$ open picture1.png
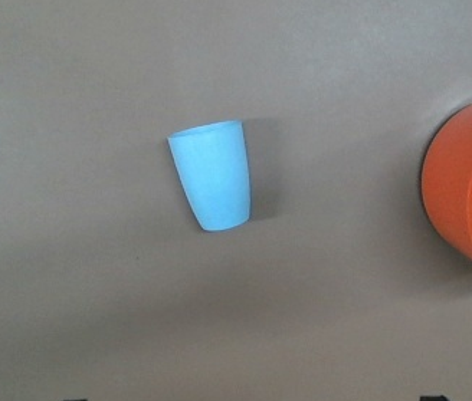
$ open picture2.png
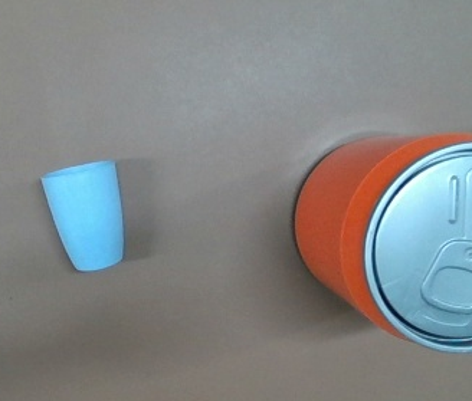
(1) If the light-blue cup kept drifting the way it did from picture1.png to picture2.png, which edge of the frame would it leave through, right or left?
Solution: left
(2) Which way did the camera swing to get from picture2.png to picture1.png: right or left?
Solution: left
